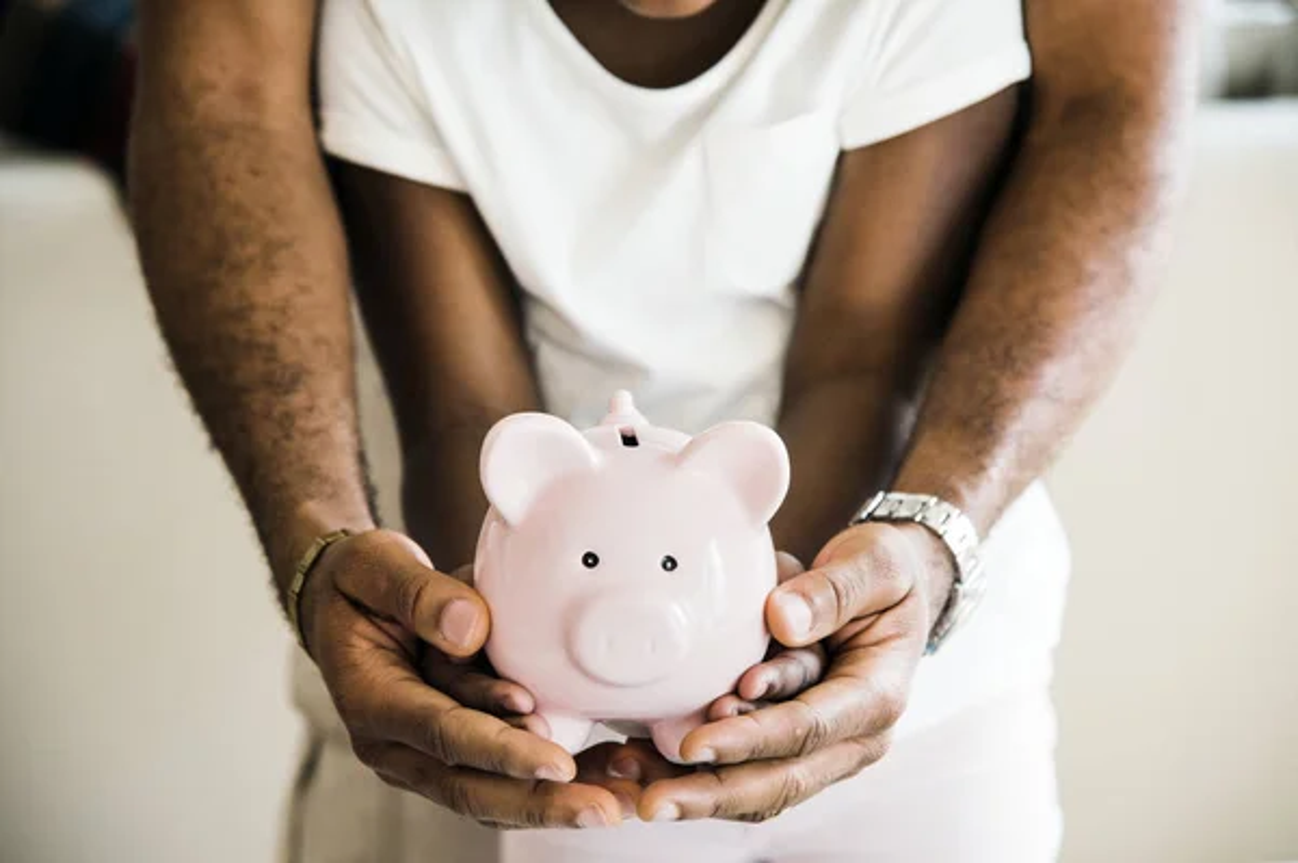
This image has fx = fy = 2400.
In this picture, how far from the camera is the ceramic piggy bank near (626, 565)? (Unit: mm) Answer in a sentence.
The ceramic piggy bank near (626, 565) appears at a camera distance of 875mm.

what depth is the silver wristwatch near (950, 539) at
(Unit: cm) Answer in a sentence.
The silver wristwatch near (950, 539) lies at roughly 104.0cm from the camera.

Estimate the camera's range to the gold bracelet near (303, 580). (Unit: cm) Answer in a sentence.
The estimated depth of the gold bracelet near (303, 580) from the camera is 103.2cm.

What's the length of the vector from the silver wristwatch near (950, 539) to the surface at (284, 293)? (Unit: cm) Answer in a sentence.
The estimated distance from the surface at (284, 293) to the silver wristwatch near (950, 539) is 34.5cm.

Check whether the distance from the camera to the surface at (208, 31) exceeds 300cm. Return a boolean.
False

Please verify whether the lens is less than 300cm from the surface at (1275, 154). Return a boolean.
True

